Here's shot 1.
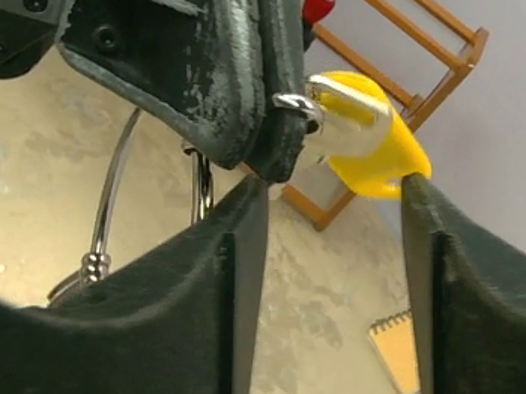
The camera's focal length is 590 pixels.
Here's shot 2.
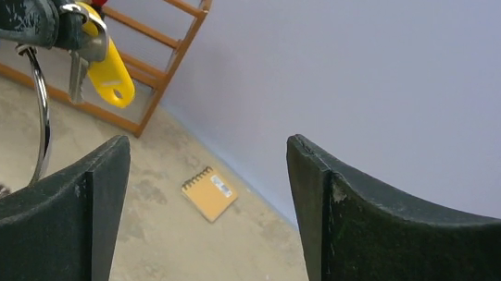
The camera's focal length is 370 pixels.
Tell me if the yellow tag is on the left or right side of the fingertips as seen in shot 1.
right

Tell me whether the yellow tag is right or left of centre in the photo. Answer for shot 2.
left

